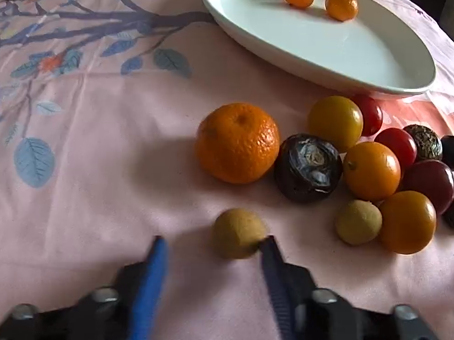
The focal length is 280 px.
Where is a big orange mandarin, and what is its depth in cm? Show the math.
Position in the image: (236, 147)
Opposite edges: (200, 124), (274, 161)
Span in the image = sqrt((274 - 200)^2 + (161 - 124)^2) = 83 px
Actual span: about 4.2 cm
Depth = focal length * actual span / span in the image = 280 * 4.2 / 83 = 14.2 cm
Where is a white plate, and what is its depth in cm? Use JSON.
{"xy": [372, 52], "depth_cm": 24.7}
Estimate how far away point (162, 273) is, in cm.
10.3
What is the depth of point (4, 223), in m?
0.127
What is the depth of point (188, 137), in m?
0.170
